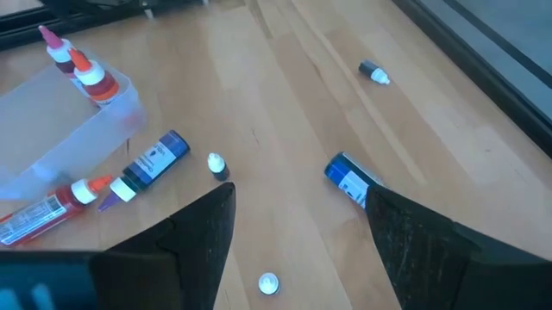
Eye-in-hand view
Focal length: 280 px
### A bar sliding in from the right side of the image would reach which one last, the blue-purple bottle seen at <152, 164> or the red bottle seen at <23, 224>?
the red bottle

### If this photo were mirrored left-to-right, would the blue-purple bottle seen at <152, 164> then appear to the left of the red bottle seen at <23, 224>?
yes

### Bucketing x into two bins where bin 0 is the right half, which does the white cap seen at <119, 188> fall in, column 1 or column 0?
column 1

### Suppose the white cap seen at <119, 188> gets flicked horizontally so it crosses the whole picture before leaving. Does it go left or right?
right

